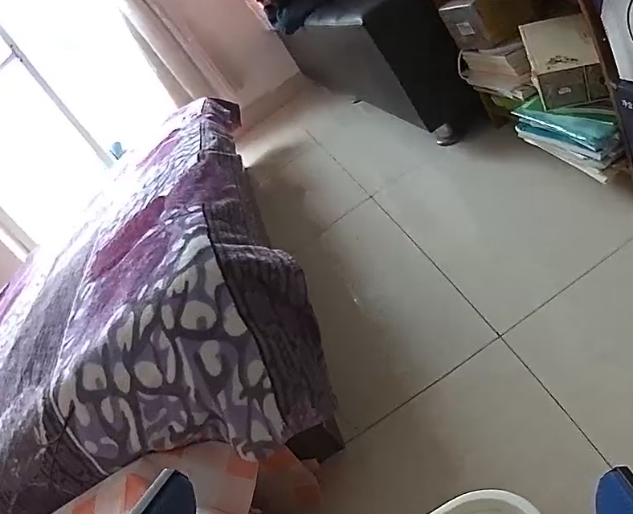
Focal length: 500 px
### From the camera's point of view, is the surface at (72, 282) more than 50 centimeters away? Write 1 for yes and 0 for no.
1

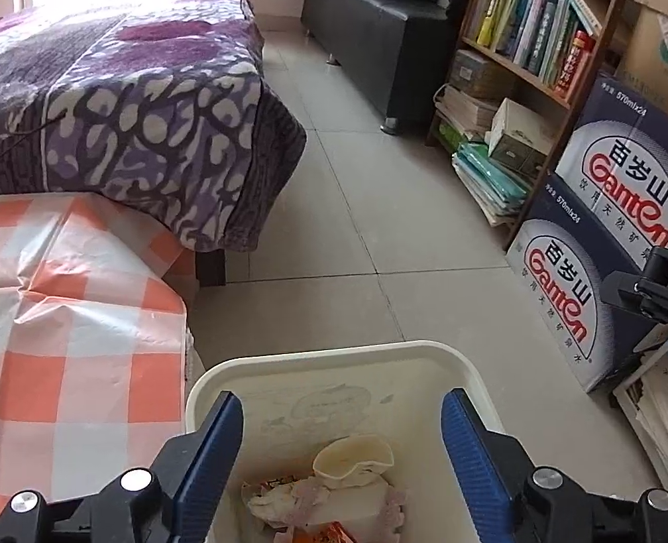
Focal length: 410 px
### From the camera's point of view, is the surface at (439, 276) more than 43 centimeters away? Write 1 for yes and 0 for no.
1

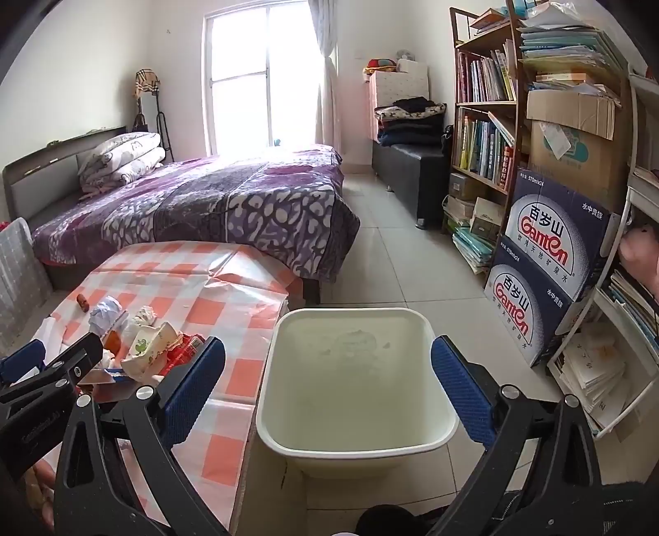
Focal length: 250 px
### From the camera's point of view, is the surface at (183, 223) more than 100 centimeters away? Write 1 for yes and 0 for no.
0

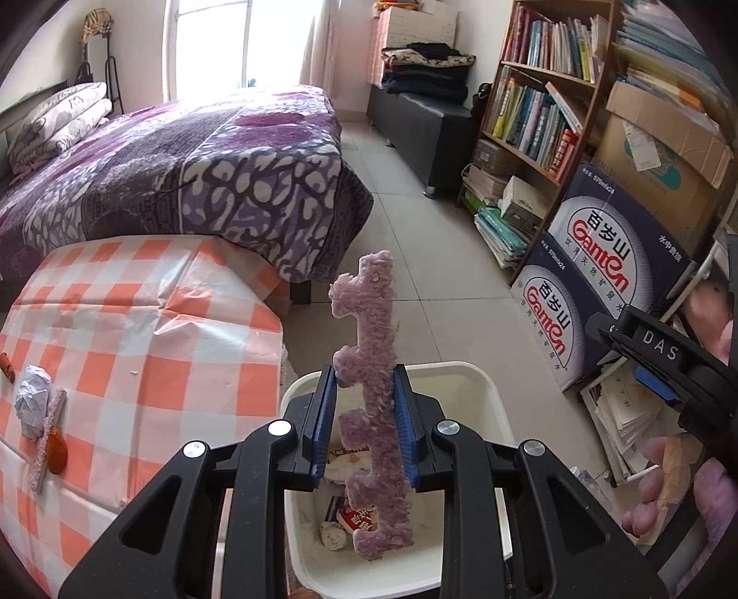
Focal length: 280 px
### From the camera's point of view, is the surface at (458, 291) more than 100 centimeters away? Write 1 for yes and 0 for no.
0

